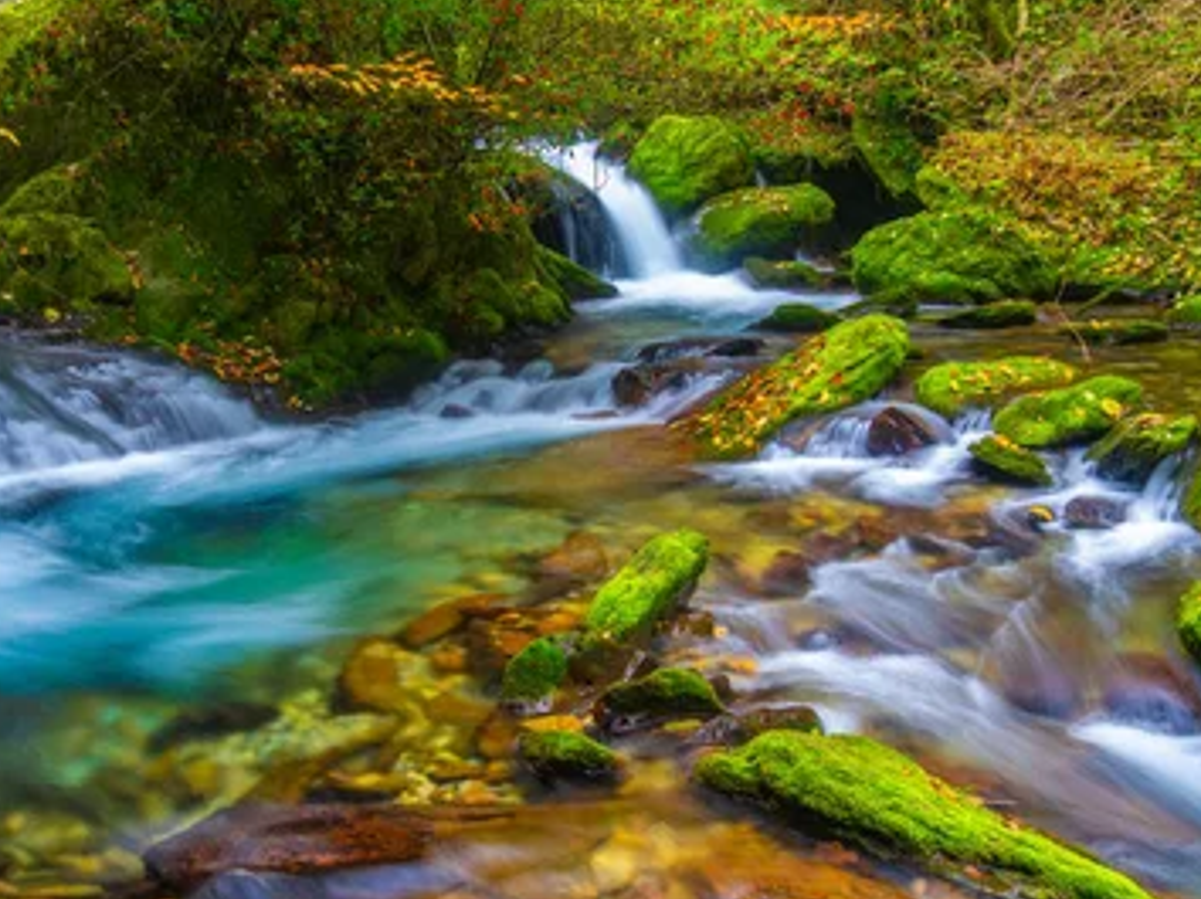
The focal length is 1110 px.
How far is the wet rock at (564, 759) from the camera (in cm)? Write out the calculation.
Endpoints: (518, 752), (621, 757)
Actual span ~ 35.3 cm
Span in the image = sqrt((621 - 518)**2 + (757 - 752)**2) = 103 px
Distance = focal length * actual span / span in the image = 1110 * 35.3 / 103 = 380.4 cm
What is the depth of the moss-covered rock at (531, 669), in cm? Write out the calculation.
Endpoints: (502, 672), (568, 672)
Actual span ~ 26.3 cm
Span in the image = 568 - 502 = 66 px
Distance = focal length * actual span / span in the image = 1110 * 26.3 / 66 = 442.3 cm
